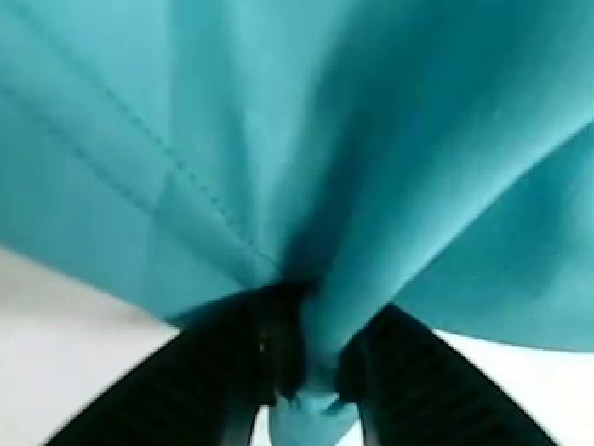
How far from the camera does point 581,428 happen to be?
0.14 meters

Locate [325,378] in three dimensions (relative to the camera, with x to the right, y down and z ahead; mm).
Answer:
(4, 24, 119)

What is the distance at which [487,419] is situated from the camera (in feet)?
0.32

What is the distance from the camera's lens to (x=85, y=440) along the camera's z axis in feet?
0.30

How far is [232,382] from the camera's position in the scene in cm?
10.4

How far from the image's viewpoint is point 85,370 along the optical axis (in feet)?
0.38

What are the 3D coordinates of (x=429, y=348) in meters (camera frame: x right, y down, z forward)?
(0.019, 0.018, 0.110)

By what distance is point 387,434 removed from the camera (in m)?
0.09

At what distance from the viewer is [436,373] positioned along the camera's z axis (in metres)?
0.10

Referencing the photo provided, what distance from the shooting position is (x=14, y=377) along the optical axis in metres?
0.11

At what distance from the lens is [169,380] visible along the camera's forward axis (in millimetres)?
103

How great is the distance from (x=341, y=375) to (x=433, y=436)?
0.084 ft

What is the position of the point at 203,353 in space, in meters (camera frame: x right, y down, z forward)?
(-0.013, 0.018, 0.109)
